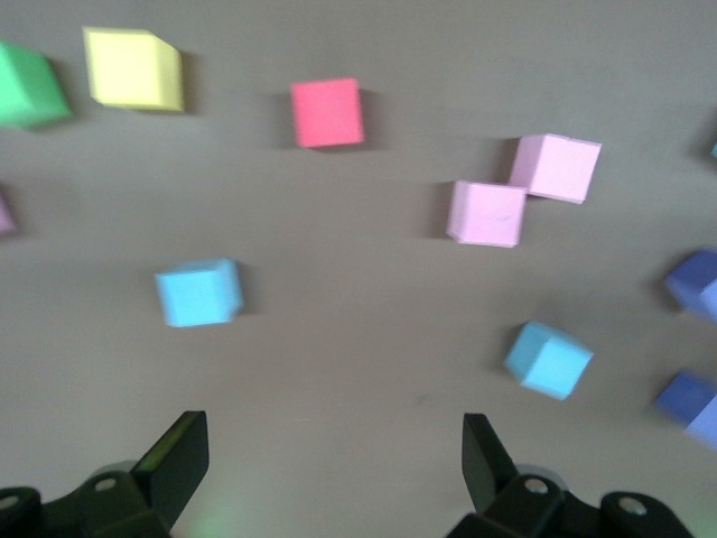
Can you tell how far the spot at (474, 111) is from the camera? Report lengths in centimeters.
48.5 cm
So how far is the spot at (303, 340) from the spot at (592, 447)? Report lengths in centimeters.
43.8 cm
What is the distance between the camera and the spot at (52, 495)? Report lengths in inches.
23.8 in
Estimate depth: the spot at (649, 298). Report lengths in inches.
21.8 in
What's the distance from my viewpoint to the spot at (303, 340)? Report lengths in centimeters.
55.3 cm
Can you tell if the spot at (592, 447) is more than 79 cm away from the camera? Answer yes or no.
no
